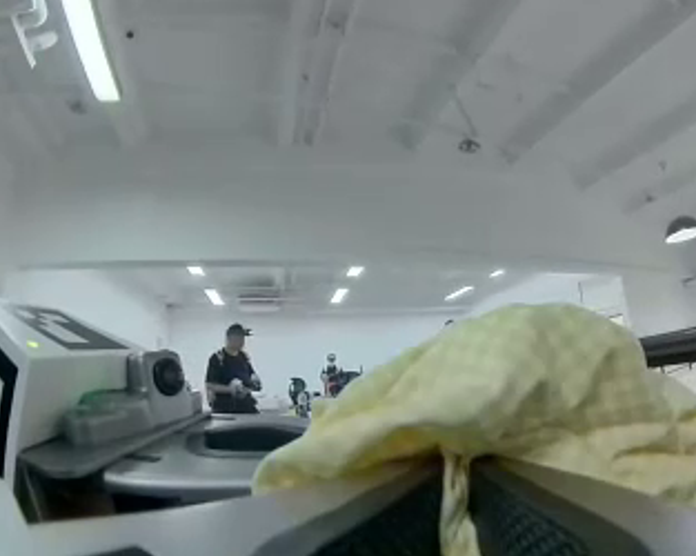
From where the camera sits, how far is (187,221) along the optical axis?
3155 millimetres

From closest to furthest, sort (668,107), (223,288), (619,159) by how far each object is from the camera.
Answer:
(668,107), (619,159), (223,288)

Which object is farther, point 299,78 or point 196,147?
point 196,147

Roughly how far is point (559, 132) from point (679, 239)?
6.791 ft

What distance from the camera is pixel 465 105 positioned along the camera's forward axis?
324.1 cm

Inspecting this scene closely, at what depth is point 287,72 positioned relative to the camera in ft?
8.71

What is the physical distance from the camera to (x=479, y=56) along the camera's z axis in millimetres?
2444

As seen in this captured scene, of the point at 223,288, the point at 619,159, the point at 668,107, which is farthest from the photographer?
the point at 223,288

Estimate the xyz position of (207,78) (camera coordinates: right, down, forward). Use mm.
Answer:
(-1270, -1652, 2716)

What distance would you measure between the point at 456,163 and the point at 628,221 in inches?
137.38

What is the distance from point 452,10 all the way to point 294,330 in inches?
208.00

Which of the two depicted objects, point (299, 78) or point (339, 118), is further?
point (339, 118)

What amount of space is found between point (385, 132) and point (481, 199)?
4.826ft

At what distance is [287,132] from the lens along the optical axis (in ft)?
10.88

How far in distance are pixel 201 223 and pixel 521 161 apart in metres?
3.88

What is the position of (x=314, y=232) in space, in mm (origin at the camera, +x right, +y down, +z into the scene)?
(-333, -446, 3391)

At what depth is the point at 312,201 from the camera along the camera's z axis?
11.376 feet

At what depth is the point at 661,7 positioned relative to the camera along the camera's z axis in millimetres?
1596

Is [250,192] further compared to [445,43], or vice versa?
[250,192]

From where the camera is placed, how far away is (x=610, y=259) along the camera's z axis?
4.21 metres

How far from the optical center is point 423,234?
12.134 feet

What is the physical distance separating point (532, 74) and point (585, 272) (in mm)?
3162

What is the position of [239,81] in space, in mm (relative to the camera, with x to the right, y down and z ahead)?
(-1014, -1661, 2776)
